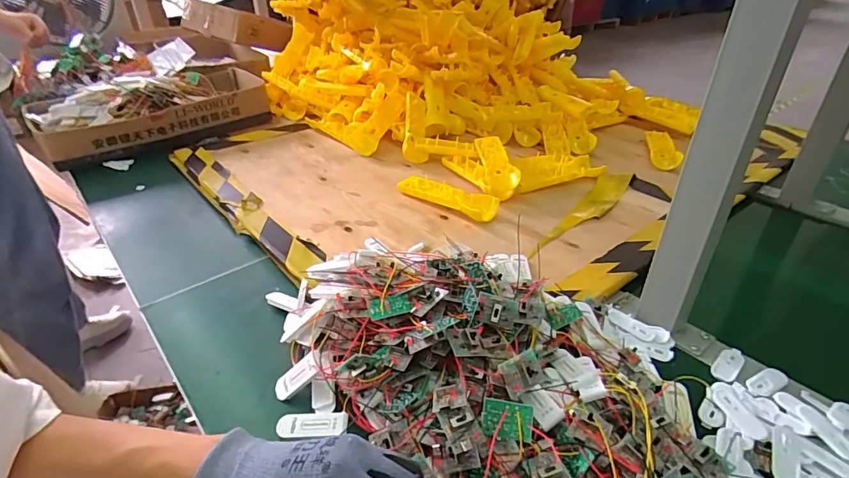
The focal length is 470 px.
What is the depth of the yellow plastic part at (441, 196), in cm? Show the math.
Opposite edges: (397, 185), (497, 212)
Real span: about 15.8 cm
Apparent span = sqrt((497 - 397)^2 + (212 - 185)^2) = 104 px
Depth = focal length * real span / apparent span = 470 * 15.8 / 104 = 71.4 cm
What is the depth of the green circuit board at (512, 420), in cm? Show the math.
Opposite edges: (481, 420), (533, 420)
Real span: about 3.7 cm
Apparent span = 533 - 481 = 52 px
Depth = focal length * real span / apparent span = 470 * 3.7 / 52 = 33.4 cm
